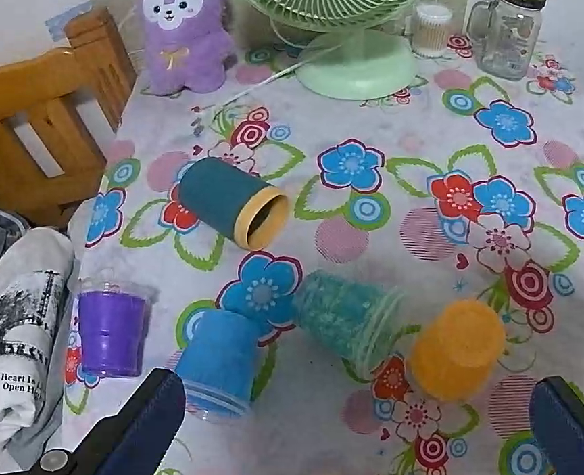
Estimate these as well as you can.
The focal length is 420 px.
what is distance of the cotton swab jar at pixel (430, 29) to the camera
It's about 20.9 inches away.

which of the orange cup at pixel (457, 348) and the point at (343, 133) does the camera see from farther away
The point at (343, 133) is farther.

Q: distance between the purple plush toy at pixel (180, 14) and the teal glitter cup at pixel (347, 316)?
17.7 inches

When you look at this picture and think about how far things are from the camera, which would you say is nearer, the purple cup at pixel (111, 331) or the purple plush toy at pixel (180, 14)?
Should be the purple cup.

